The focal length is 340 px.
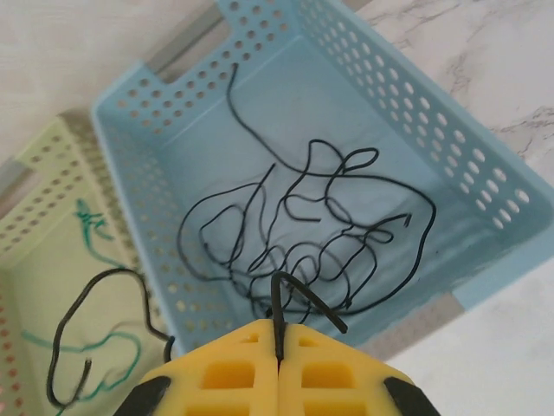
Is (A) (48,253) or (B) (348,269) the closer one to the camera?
(B) (348,269)

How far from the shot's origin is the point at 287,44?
0.337 m

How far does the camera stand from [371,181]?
26.9 centimetres

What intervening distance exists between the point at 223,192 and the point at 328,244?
0.110m

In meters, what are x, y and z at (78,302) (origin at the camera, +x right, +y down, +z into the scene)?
(-0.203, 0.094, 0.346)

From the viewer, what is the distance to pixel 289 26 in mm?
325

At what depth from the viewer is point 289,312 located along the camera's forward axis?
0.855ft

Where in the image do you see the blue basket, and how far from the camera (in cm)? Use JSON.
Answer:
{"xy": [450, 143], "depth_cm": 20.6}

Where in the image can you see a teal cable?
(86, 347)

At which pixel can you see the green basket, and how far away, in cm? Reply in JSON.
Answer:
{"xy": [30, 260], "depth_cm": 39.2}

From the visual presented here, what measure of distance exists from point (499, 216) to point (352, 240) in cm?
9.8

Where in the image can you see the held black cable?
[275, 299]

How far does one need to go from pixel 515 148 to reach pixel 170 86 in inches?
11.33

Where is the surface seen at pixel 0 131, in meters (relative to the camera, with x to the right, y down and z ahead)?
(-0.265, -0.076, 0.324)

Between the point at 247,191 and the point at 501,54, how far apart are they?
9.17 inches

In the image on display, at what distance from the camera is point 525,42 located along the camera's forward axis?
26.1cm

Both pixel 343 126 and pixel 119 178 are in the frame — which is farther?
pixel 343 126

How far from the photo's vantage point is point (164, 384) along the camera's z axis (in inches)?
2.45

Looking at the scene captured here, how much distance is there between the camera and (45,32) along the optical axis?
0.270 m

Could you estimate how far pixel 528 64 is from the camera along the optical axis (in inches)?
10.04

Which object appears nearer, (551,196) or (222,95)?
(551,196)
